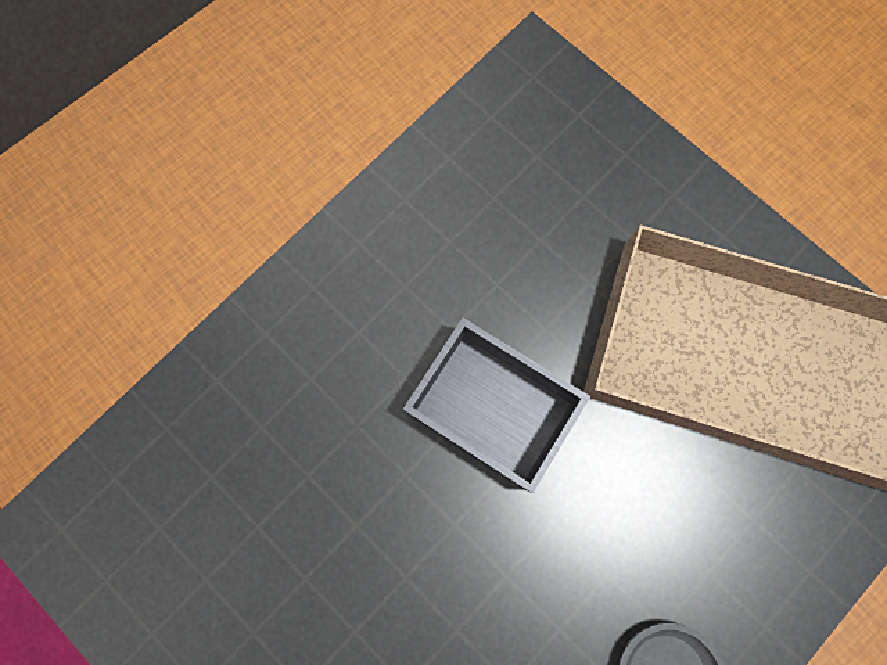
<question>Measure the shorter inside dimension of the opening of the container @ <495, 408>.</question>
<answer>0.055 m</answer>
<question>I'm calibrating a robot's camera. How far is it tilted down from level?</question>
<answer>79 degrees</answer>
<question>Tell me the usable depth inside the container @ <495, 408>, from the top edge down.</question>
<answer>0.033 m</answer>
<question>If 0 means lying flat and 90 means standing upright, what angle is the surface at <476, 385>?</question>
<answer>0 degrees</answer>
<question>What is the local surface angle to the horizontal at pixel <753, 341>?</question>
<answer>0 degrees</answer>
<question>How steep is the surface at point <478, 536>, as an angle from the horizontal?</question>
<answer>0 degrees</answer>
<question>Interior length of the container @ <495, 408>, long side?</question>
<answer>0.077 m</answer>
